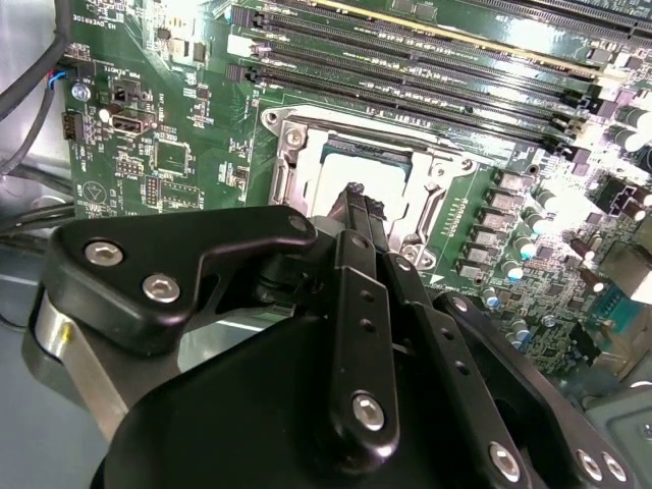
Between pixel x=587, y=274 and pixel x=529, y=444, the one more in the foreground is pixel x=529, y=444.
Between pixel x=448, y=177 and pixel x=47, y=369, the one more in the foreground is pixel x=47, y=369.
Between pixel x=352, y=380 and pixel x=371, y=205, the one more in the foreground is pixel x=352, y=380.
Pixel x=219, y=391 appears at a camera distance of 0.064 meters.
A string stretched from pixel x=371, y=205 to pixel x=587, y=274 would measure 0.139 meters.
